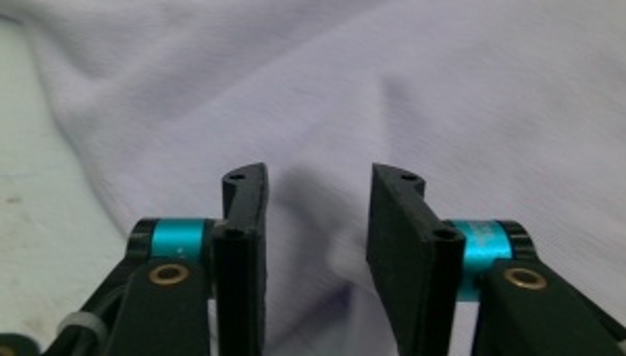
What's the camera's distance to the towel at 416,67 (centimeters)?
22.4
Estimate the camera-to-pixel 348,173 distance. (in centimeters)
17.6
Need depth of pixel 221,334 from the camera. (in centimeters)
8.1
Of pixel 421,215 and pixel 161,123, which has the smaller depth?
pixel 421,215
